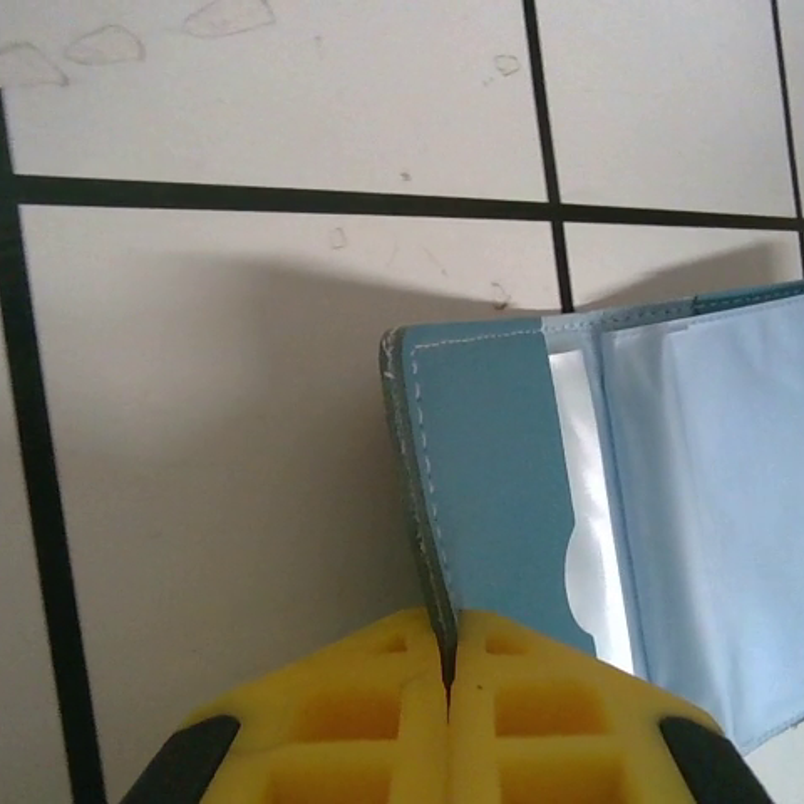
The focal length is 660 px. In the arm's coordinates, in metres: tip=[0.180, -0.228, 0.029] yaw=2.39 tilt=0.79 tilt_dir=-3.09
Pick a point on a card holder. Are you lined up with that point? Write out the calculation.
Card holder: at (481, 486)
Spot straight below the gripper: (365, 618)
Error right in the image: about 0.006 m
Error up in the image: about 0.022 m
Image right, in the arm's axes = (cos(yaw), sin(yaw)) = (cos(2.39), sin(2.39)) = (-0.731, 0.683)
Image up, in the arm's axes = (-sin(yaw), cos(yaw)) = (-0.683, -0.731)
Move = error right * image right + error up * image up = 0.006 * (-0.731, 0.683) + 0.022 * (-0.683, -0.731) = (-0.019, -0.012) m
Target = tip + move = (0.180, -0.228) + (-0.019, -0.012) = (0.161, -0.240) m
Distance to move = sqrt((-0.019)^2 + (-0.012)^2) = 0.022 m
Lined up (within 0.02 m)? 0.022 >= 0.02, so no
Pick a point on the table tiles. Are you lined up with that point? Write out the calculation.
Table tiles: at (228, 505)
Spot straight below the gripper: (365, 618)
Error right in the image: about -0.023 m
Error up in the image: about 0.020 m
Image right, in the arm's axes = (cos(yaw), sin(yaw)) = (cos(2.39), sin(2.39)) = (-0.731, 0.683)
Image up, in the arm's axes = (-sin(yaw), cos(yaw)) = (-0.683, -0.731)
Move = error right * image right + error up * image up = -0.023 * (-0.731, 0.683) + 0.020 * (-0.683, -0.731) = (0.003, -0.030) m
Target = tip + move = (0.180, -0.228) + (0.003, -0.030) = (0.183, -0.258) m
Distance to move = sqrt(0.003^2 + (-0.030)^2) = 0.030 m
Lined up (within 0.02 m)? 0.030 >= 0.02, so no
